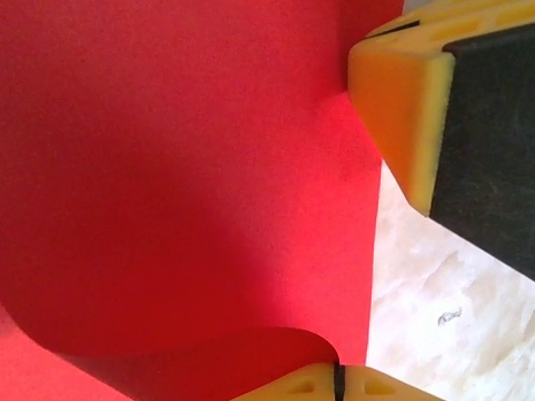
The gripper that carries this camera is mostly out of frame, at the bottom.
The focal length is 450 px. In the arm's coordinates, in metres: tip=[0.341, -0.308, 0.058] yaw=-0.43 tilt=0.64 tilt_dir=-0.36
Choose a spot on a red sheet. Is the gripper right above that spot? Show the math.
Red sheet: at (178, 162)
Where the gripper would land: (249, 298)
Gap right in the image ~ -0.015 m
Gap up in the image ~ 0.042 m
Image right, in the arm's axes = (cos(yaw), sin(yaw)) = (cos(-0.43), sin(-0.43)) = (0.909, -0.417)
Image up, in the arm's axes = (-sin(yaw), cos(yaw)) = (0.417, 0.909)
Move = gap right * image right + gap up * image up = -0.015 * (0.909, -0.417) + 0.042 * (0.417, 0.909) = (0.004, 0.044) m
Goal = tip + move = (0.341, -0.308) + (0.004, 0.044) = (0.345, -0.264) m
Length of the move = sqrt(0.004**2 + 0.044**2) = 0.044 m
Lined up (within 0.02 m)? 0.044 >= 0.02, so no
